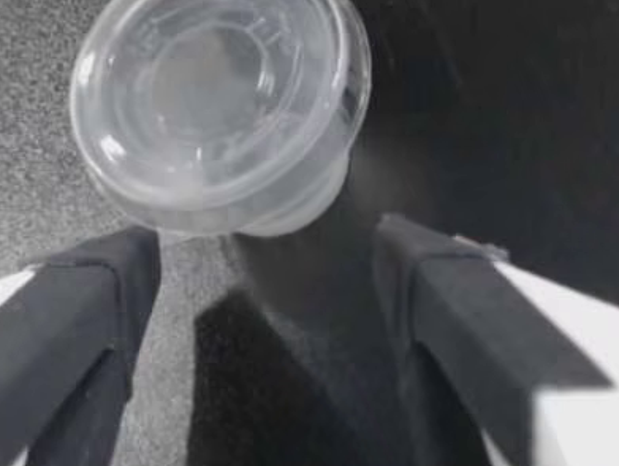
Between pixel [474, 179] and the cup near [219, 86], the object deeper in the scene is pixel [474, 179].
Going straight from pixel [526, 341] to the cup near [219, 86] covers 7.1 cm.
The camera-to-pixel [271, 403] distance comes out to 15.6 cm.
